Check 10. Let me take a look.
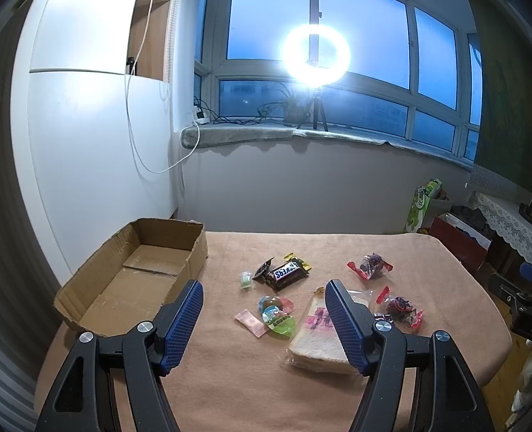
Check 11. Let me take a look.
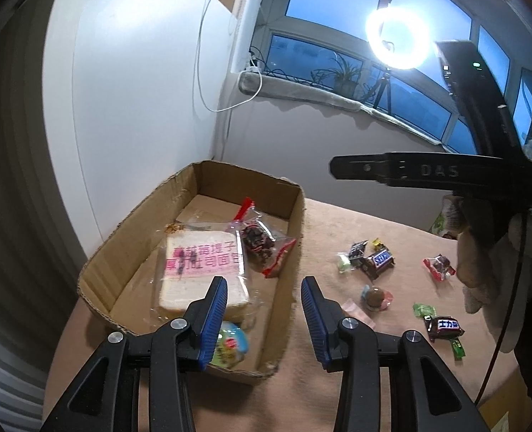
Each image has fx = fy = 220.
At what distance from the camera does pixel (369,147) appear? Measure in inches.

28.8 in

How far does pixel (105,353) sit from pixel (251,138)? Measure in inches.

30.6 in

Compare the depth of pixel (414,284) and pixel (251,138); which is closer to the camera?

pixel (414,284)

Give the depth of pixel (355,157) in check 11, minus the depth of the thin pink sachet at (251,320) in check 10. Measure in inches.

-4.5 in

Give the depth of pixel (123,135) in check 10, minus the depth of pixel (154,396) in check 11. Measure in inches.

15.6 in

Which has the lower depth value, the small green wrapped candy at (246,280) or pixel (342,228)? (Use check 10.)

the small green wrapped candy at (246,280)

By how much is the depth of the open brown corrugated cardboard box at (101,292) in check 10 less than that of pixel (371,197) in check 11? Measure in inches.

22.8 in

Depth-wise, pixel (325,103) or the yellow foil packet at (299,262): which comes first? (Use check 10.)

the yellow foil packet at (299,262)

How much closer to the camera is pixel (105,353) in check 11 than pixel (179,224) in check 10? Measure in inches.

13.3 in

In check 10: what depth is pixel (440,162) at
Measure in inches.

32.3 in

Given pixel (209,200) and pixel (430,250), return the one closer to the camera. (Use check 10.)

pixel (430,250)

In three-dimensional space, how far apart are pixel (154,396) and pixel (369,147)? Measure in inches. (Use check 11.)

34.2 in

